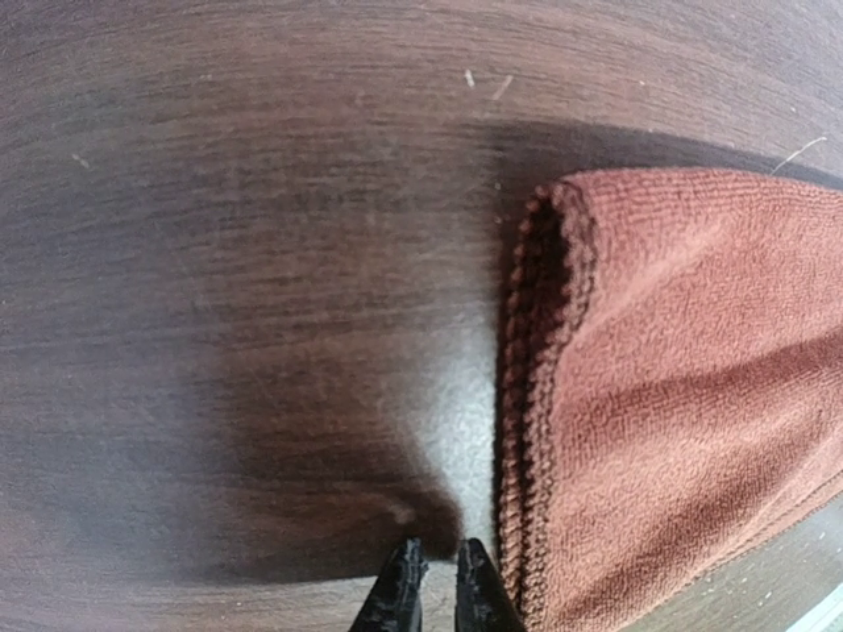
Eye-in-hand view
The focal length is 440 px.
the towel located at (672, 398) forward offset from the gripper tips along the approach axis ... 16 mm
the towel located at (672, 398) height off gripper centerline, wrist view ... 33 mm up
the towel located at (672, 398) side relative to gripper (left/right) ... right
